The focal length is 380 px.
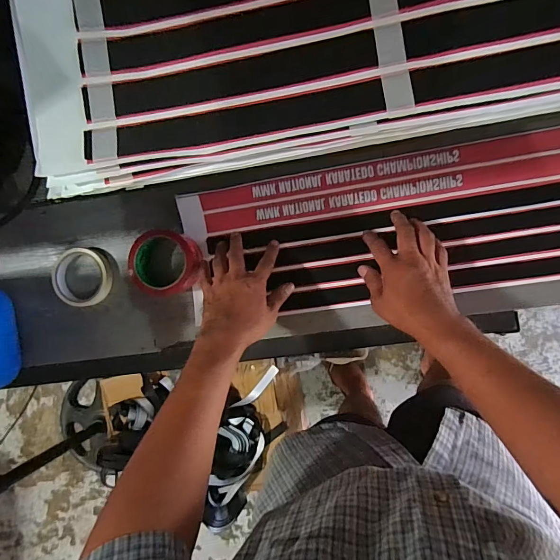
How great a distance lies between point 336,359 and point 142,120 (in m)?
0.721

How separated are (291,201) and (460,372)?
0.334 metres

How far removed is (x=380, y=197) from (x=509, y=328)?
0.909 ft

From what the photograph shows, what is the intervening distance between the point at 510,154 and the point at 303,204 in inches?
11.77

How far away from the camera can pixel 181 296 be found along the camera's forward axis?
1.977ft

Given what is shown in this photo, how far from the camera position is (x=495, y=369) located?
0.376 m

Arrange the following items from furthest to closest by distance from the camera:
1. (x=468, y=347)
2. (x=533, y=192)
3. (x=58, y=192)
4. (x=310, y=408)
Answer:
(x=310, y=408) > (x=533, y=192) > (x=468, y=347) > (x=58, y=192)

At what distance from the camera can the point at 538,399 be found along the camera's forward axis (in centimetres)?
33.5

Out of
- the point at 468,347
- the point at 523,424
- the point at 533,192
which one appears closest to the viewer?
the point at 523,424

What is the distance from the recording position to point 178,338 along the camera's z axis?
0.614 metres

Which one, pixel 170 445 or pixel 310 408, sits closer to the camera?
pixel 170 445

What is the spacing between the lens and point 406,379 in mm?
1351

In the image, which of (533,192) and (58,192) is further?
(533,192)

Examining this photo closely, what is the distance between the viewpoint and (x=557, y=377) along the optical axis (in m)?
1.254

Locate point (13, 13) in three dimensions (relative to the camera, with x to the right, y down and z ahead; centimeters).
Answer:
(-19.4, -19.4, 27.7)

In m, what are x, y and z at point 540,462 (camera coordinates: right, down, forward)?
(0.221, 0.154, 0.322)

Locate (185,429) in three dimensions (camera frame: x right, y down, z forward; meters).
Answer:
(-0.094, 0.149, 0.379)

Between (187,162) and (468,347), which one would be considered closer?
(187,162)

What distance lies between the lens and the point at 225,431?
3.227ft

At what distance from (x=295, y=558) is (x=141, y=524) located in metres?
0.140

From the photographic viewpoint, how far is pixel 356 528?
11.87 inches

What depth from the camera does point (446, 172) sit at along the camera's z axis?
21.65 inches

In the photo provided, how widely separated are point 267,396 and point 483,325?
576mm
